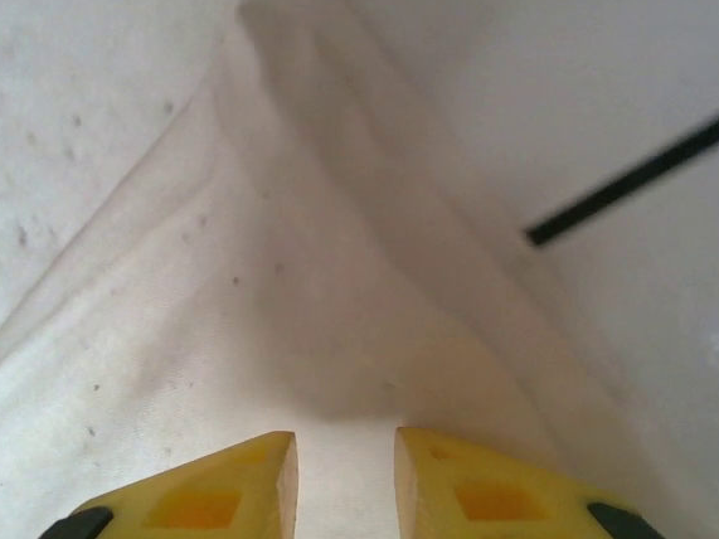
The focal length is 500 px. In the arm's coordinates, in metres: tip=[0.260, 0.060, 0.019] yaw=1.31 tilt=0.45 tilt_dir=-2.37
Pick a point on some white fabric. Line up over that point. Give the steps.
White fabric: at (277, 273)
Where the gripper would land: (366, 425)
Error right in the picture ≈ -0.019 m
Error up in the picture ≈ 0.031 m
Picture right, in the arm's axes = (cos(yaw), sin(yaw)) = (cos(1.31), sin(1.31)) = (0.258, 0.966)
Picture up, in the arm's axes = (-sin(yaw), cos(yaw)) = (-0.966, 0.258)
Move = error right × picture right + error up × picture up = -0.019 × (0.258, 0.966) + 0.031 × (-0.966, 0.258) = (-0.035, -0.010) m
Target = tip + move = (0.260, 0.060) + (-0.035, -0.010) = (0.225, 0.050) m
Distance to move = √((-0.035)² + (-0.010)²) = 0.036 m
Lined up before moving (within 0.02 m)? 0.036 ≥ 0.02, so no
